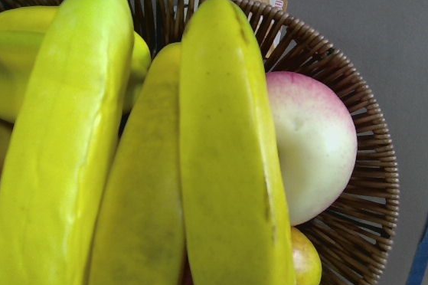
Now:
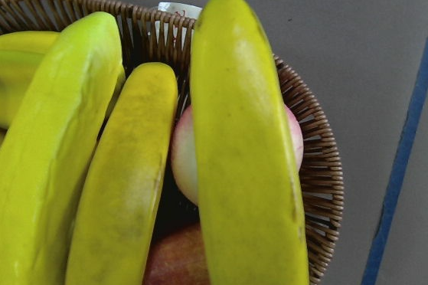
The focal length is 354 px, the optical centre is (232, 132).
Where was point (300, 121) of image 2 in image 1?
[352, 113]
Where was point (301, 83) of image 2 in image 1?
[354, 71]
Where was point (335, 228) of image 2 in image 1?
[389, 236]
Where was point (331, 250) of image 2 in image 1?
[384, 260]
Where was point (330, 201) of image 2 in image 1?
[383, 205]
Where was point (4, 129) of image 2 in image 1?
[11, 123]
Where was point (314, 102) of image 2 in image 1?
[368, 93]
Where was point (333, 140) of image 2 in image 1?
[389, 137]
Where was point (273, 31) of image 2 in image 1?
[313, 10]
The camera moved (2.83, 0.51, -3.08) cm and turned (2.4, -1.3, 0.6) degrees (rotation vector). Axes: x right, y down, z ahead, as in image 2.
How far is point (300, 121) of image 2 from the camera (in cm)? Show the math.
In image 1: (352, 113)
Lens distortion: small
Without the rotation = (352, 113) rotated by (-2.4, 1.3, -0.6) degrees = (361, 126)
Parallax in x = 361 − 300 = 61 px
Pixels from centre = 361 − 232 = 129 px
Depth = (focal length × move right − pixels from centre × move ahead) ÷ parallax = (354 × 2.83 − 129 × (-3.08)) ÷ 61 = (1001.82 − (-397.32)) ÷ 61 = 1399.14 ÷ 61 = 22.9 cm
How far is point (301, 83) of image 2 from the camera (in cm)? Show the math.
In image 1: (354, 71)
Lens distortion: small
Without the rotation = (354, 71) rotated by (-2.4, 1.3, -0.6) degrees = (362, 84)
Parallax in x = 362 − 301 = 61 px
Pixels from centre = 362 − 232 = 130 px
Depth = (focal length × move right − pixels from centre × move ahead) ÷ parallax = (354 × 2.83 − 130 × (-3.08)) ÷ 61 = (1001.82 − (-400.4)) ÷ 61 = 1402.22 ÷ 61 = 23.0 cm
